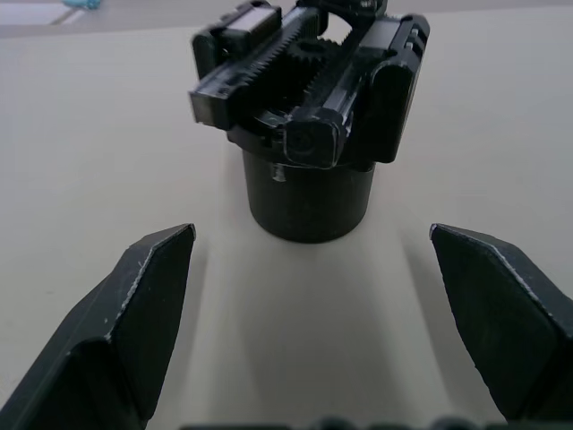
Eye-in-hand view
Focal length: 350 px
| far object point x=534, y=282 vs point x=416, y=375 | point x=416, y=375 |
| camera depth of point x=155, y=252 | 7.5cm |
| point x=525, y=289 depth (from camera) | 6.4cm |
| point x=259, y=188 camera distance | 11.6cm |
